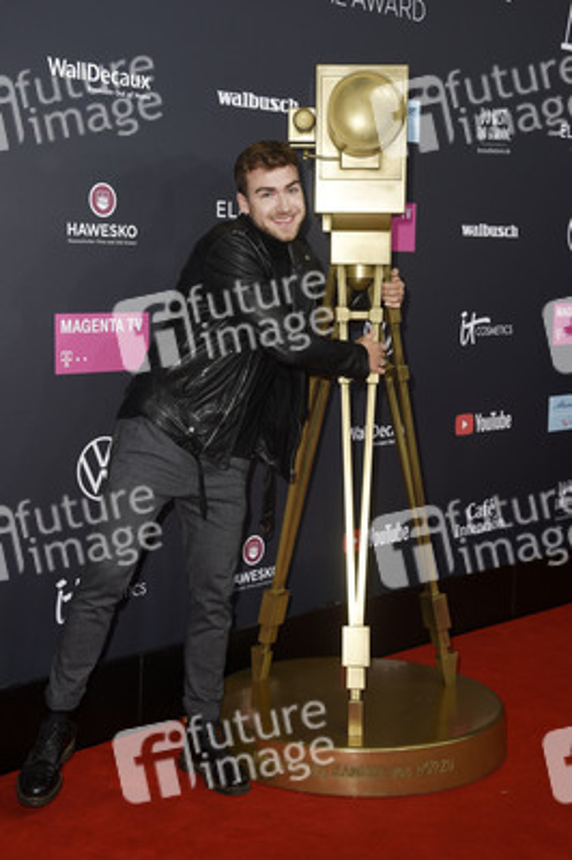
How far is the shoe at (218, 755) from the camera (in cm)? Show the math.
Opposite edges: (188, 718), (236, 795)
True size parallel to the image plane: about 24.1 cm
Size in pixels = sqrt((236 - 188)^2 + (795 - 718)^2) = 91 px
Focal length: about 1310 px
Depth = focal length * true size / size in pixels = 1310 * 24.1 / 91 = 346.9 cm
